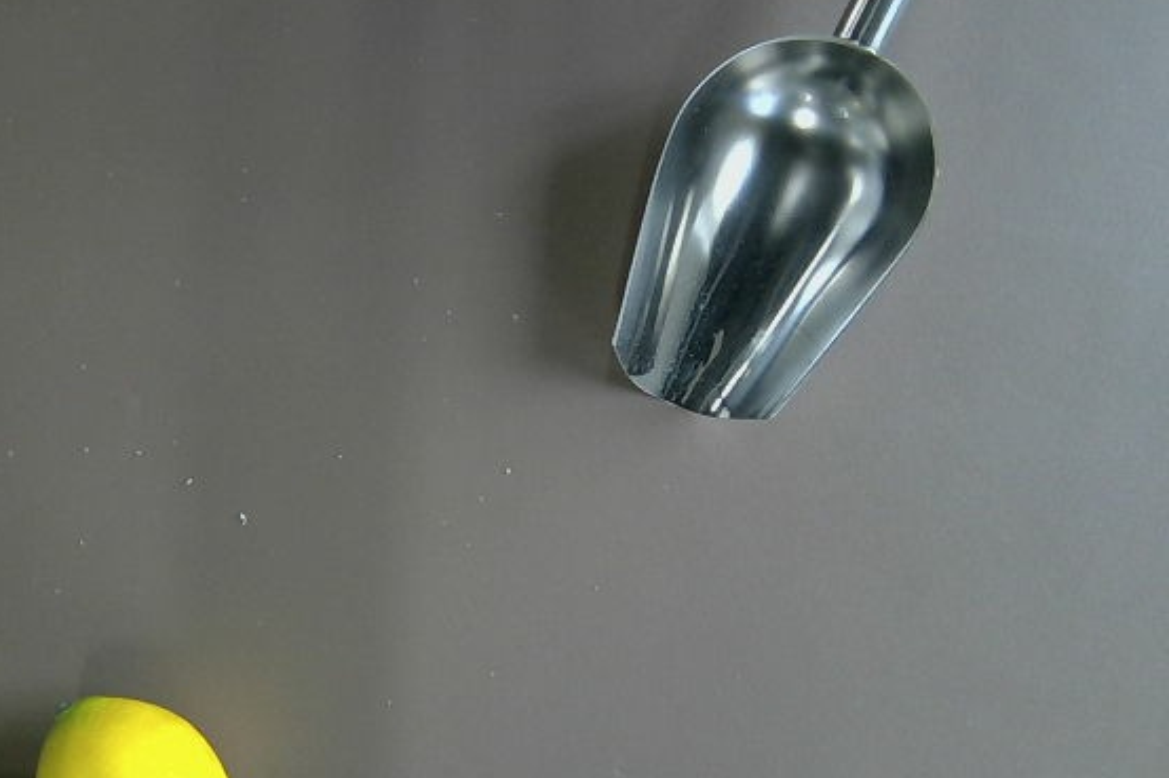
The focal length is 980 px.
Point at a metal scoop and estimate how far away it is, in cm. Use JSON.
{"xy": [796, 169], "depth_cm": 37.1}
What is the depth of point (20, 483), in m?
0.413
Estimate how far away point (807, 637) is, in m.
0.406
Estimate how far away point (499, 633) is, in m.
0.410
